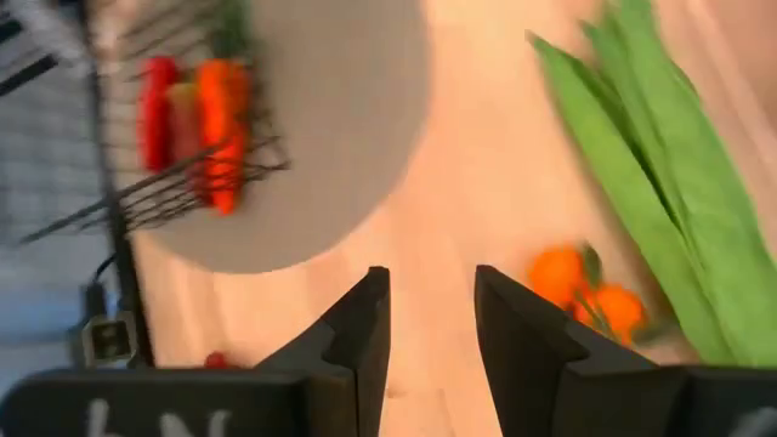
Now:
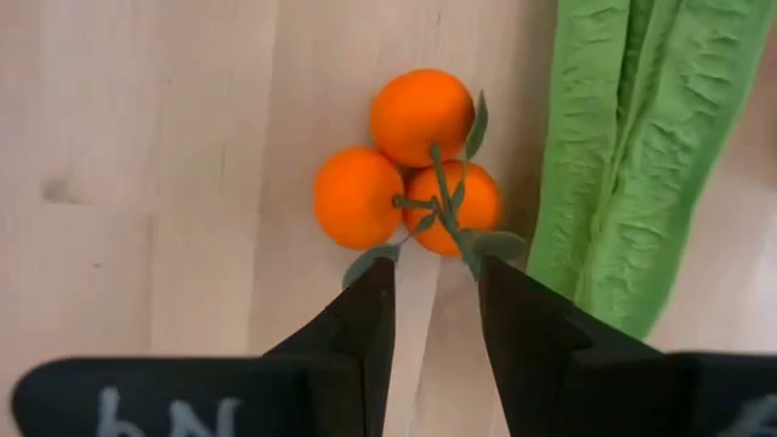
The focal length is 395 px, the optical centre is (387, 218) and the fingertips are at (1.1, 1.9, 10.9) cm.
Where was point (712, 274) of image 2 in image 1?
out of view
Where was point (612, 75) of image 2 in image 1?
[654, 201]
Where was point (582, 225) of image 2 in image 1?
[699, 295]
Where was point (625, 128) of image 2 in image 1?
[683, 229]
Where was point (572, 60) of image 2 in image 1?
[627, 205]
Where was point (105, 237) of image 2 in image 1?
[423, 407]
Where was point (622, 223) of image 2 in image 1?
[723, 285]
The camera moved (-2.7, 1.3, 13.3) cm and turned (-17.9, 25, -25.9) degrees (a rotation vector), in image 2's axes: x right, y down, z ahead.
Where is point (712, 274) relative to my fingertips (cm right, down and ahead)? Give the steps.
In image 1: out of view, so can't triangulate
Estimated depth ≈ 21.3 cm
Right of the camera ≈ 17.8 cm
Down from the camera ≈ 3.1 cm
From the fingertips = (right, down, depth) - fingertips = (17.8, 3.1, 21.3) - (1.1, 1.9, 10.9) = (16.7, 1.2, 10.4) cm
Is that point where the fingertips would close? no
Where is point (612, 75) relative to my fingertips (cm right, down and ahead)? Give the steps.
In image 1: (654, 201)
Lens distortion: small
Corrected for the turn = (654, 201) rotated by (17.9, -25, 25.9) degrees = (466, 157)
Shift in x = 466 - 612 = -146 px
Pixels from centre = 466 - 387 = 79 px
Depth = (focal length × move right - pixels from centre × move ahead) / shift = (395 × (-2.7) - 79 × 13.3) / (-146) = (-1066.5 - 1050.7) / (-146) = -2117.2 / (-146) = 14.5 cm
Right of the camera = (x - centre x) × depth / focal length = (612 - 387) × 14.5 / 395 = 8.3 cm
Down from the camera = (y - centre y) × depth / focal length = (75 - 218) × 14.5 / 395 = -5.2 cm
From the fingertips = (right, down, depth) - fingertips = (8.3, -5.2, 14.5) - (1.1, 1.9, 10.9) = (7.2, -7.1, 3.6) cm
Is that point where the fingertips would close? no
